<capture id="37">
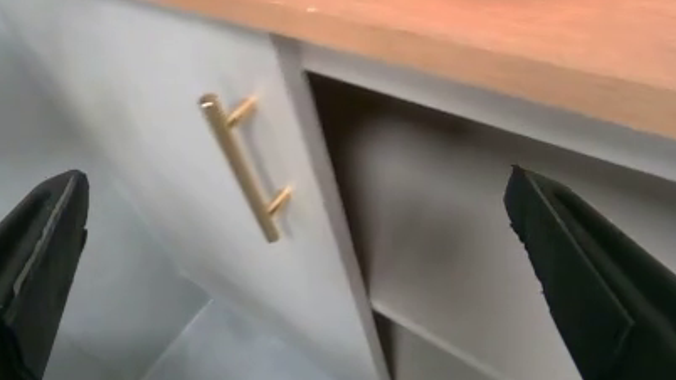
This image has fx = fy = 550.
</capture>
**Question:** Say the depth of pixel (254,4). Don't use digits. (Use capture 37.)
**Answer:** Two hundred sixty-seven millimetres

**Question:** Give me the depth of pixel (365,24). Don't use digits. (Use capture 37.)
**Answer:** Two hundred thirty-one millimetres

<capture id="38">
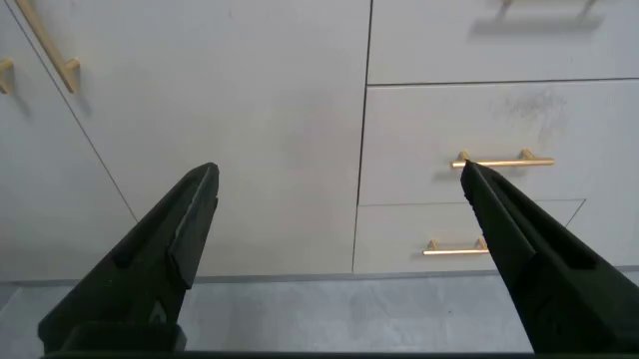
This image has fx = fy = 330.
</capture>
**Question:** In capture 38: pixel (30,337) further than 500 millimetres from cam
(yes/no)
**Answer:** Yes

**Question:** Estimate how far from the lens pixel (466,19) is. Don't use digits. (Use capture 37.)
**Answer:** Two hundred seventeen millimetres

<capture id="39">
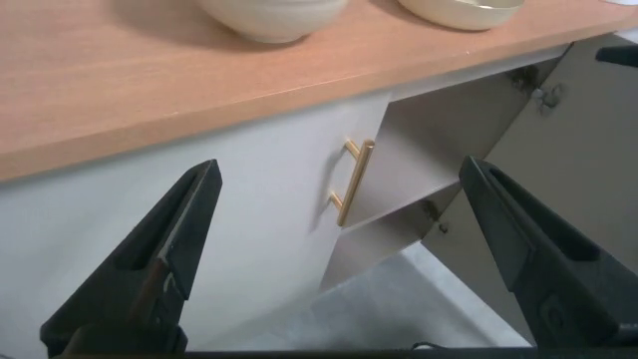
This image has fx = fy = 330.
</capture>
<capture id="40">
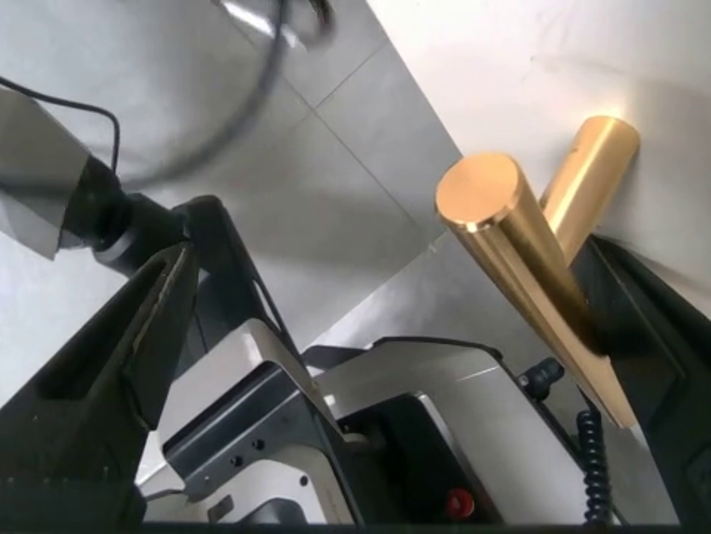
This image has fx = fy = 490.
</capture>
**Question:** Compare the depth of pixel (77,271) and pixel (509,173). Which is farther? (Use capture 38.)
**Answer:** Pixel (77,271)

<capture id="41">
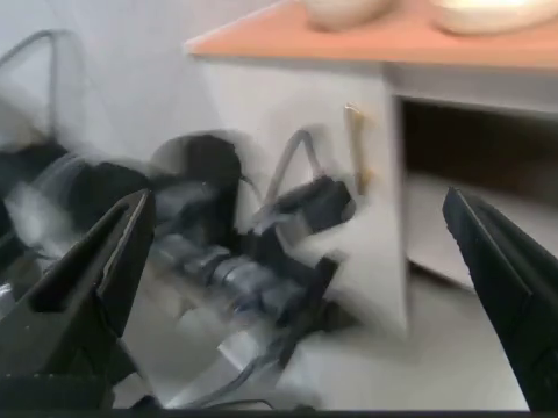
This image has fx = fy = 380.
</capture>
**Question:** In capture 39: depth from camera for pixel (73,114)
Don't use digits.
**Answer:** One hundred seventy-nine millimetres

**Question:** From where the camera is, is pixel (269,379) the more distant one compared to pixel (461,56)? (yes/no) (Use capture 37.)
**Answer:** Yes

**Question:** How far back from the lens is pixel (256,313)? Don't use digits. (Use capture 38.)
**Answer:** Seven hundred forty-three millimetres

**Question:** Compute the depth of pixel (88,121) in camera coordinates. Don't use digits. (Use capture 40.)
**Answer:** Five hundred eighty millimetres

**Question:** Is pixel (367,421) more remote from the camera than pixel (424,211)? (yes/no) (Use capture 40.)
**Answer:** No

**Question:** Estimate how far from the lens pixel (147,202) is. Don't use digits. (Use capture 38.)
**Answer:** Six hundred fifteen millimetres

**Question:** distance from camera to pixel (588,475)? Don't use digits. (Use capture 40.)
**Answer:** Five hundred one millimetres

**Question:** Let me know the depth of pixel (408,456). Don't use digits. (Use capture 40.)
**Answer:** Five hundred seventy millimetres

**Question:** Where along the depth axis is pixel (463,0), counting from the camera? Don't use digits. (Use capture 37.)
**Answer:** Two hundred twenty-three millimetres

